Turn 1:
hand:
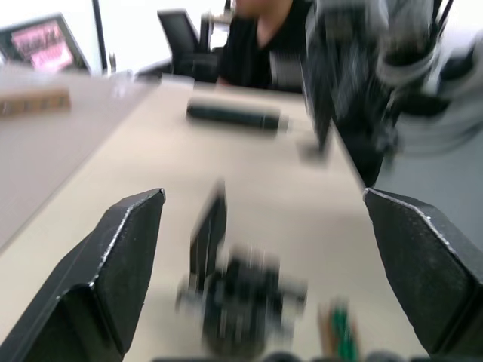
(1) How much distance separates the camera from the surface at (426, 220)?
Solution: about 70mm
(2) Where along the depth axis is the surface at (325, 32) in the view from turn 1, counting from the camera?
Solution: about 221mm
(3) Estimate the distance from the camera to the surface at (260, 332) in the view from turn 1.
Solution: about 176mm
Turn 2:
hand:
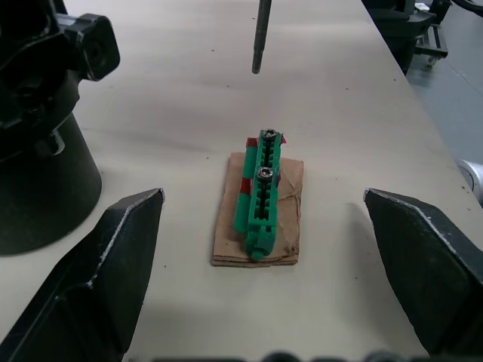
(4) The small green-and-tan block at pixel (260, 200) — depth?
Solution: about 98mm
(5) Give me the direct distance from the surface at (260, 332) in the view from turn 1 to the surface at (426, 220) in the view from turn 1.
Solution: about 137mm
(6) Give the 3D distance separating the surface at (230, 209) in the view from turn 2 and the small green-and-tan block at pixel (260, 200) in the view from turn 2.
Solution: about 13mm
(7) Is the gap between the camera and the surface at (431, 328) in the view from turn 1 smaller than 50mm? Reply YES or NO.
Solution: NO
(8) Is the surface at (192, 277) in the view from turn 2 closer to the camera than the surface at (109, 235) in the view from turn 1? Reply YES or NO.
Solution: NO
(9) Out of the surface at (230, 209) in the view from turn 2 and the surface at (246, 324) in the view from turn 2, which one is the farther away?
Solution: the surface at (230, 209) in the view from turn 2
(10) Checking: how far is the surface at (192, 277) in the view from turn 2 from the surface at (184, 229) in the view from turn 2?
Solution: about 19mm
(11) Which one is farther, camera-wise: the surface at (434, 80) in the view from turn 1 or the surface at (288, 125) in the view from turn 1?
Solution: the surface at (288, 125) in the view from turn 1
